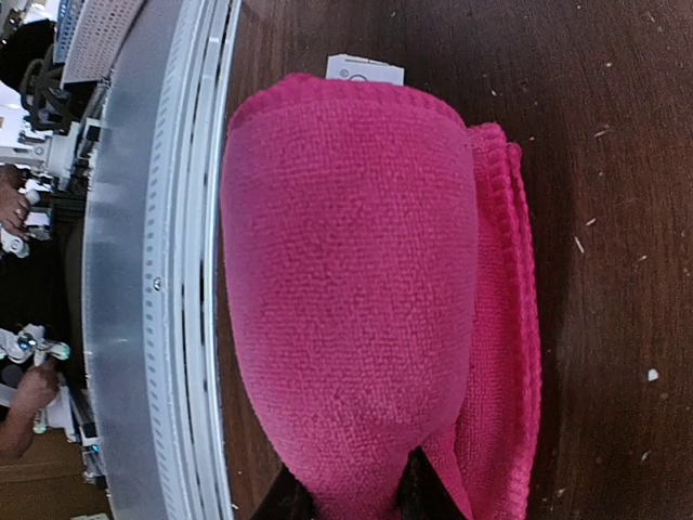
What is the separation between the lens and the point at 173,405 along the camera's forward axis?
233 millimetres

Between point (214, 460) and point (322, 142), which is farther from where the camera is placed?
point (214, 460)

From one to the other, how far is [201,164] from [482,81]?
0.181 m

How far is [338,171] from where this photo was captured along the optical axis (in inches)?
2.37

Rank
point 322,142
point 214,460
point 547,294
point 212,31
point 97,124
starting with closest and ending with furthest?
point 322,142, point 547,294, point 214,460, point 212,31, point 97,124

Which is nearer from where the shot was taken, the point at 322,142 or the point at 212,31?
the point at 322,142

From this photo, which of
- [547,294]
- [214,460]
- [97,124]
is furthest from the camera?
[97,124]

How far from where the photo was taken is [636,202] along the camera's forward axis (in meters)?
0.071

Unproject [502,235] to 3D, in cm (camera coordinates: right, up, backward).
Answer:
(3.8, 0.6, -8.7)

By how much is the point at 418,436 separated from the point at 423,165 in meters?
0.051

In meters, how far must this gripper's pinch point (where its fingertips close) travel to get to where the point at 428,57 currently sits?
0.127

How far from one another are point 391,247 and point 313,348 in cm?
2.2

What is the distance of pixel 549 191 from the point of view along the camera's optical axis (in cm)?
8.7

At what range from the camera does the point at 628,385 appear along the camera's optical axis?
0.069 meters

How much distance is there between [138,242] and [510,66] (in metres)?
0.316

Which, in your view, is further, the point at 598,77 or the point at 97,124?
the point at 97,124

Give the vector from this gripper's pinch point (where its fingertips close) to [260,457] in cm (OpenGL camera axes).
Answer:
(-4.8, -4.7, -7.3)

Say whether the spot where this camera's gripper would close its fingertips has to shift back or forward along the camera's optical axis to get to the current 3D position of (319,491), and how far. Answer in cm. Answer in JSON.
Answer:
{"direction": "back", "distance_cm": 2.8}

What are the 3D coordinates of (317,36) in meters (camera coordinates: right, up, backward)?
(-0.016, 0.105, -0.152)

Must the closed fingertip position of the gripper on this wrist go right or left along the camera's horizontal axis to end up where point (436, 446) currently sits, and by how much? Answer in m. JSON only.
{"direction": "right", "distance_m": 0.017}

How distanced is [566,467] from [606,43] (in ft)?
0.385

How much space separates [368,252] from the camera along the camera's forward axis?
6.1 centimetres

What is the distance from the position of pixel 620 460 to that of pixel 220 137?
23.8 cm

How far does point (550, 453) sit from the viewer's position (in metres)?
0.080

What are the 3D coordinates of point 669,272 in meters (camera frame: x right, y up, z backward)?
(0.076, -0.003, -0.065)

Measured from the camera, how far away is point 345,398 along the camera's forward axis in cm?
6.1

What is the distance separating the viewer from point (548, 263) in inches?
3.40
